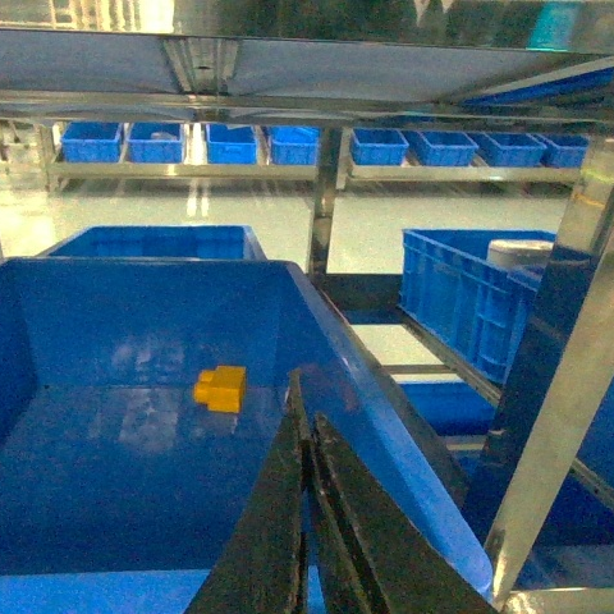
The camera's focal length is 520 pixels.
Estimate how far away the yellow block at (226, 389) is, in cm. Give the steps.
Real size ≈ 6.3 cm
Endpoints: (194, 386), (245, 391)
Size in the image = √((245 − 194)² + (391 − 386)²) = 51 px
Distance from the camera = focal length × real size / size in the image = 520 × 6.3 / 51 = 64.2 cm
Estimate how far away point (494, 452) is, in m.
0.351
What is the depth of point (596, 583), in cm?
41.3
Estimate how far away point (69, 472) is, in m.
0.507
